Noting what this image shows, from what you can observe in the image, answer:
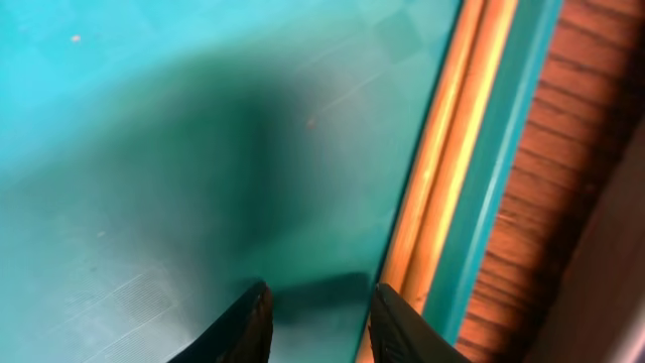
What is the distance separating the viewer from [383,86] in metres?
0.097

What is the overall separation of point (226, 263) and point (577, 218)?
12.1cm

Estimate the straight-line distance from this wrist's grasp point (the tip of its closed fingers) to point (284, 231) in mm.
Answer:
22

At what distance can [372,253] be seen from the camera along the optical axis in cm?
10.3

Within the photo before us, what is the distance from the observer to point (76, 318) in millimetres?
93

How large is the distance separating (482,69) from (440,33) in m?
0.016

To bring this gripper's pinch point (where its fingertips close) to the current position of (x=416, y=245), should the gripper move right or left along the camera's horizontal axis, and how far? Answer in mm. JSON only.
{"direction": "right", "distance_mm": 30}

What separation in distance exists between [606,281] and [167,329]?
13.1 cm

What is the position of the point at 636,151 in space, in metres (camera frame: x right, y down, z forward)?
(0.104, -0.009, 0.107)

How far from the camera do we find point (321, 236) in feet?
0.328

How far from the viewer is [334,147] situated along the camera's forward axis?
9.7cm

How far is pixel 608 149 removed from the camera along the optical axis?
11.3 cm

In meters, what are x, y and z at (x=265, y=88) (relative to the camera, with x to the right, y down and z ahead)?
(-0.015, -0.026, 0.093)

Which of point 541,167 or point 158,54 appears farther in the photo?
point 541,167

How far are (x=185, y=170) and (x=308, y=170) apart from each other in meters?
0.035

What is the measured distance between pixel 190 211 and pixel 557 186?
0.121m

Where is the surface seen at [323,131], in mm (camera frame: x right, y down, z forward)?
(1, -14, 96)

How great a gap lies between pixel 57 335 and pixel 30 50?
0.078 m

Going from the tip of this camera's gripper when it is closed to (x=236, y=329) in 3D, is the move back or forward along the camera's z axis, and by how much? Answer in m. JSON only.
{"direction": "back", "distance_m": 0.028}

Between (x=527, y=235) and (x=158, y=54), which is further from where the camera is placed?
(x=527, y=235)

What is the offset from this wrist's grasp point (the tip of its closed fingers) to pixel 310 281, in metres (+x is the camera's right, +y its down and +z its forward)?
(-0.003, -0.003, 0.007)

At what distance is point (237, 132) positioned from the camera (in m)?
0.093

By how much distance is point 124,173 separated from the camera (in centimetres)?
9.1

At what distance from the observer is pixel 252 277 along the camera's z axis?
0.325 ft
